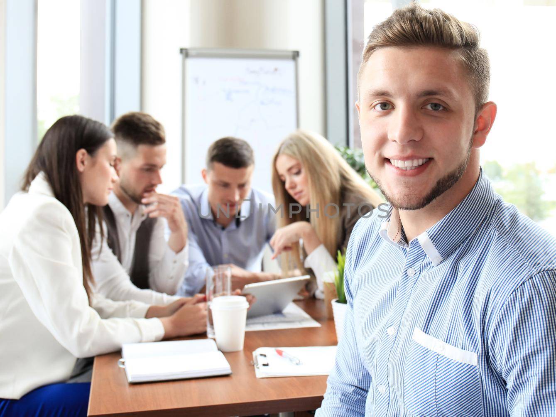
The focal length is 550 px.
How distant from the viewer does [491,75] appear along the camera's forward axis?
3.26ft

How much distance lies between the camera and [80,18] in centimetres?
349

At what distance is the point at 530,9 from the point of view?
8.20 feet

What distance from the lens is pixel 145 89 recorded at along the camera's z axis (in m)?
3.89

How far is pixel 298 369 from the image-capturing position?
136 centimetres

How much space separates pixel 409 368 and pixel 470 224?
0.27 m

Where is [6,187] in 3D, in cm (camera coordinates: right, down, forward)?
(-139, -11, 287)

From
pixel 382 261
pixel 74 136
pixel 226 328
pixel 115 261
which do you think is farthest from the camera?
pixel 115 261

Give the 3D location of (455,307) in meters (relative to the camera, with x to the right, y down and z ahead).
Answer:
(0.28, 0.16, 0.88)

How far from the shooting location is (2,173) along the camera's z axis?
2.84m

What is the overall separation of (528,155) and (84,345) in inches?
81.2

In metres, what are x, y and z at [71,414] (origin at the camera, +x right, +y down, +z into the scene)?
(-0.57, 0.57, 1.55)

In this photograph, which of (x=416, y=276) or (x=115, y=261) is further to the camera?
(x=115, y=261)

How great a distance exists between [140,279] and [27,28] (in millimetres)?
1470

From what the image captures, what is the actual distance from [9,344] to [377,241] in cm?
115

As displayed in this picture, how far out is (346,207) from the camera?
8.13ft

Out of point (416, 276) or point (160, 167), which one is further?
point (160, 167)

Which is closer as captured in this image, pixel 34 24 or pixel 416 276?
pixel 416 276

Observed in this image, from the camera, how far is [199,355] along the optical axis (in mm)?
1460

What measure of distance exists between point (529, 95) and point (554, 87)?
12 centimetres

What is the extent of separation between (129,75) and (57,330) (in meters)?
2.61

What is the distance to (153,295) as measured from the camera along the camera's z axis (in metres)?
2.13

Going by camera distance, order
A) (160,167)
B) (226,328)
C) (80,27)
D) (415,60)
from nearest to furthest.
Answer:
(415,60) → (226,328) → (160,167) → (80,27)
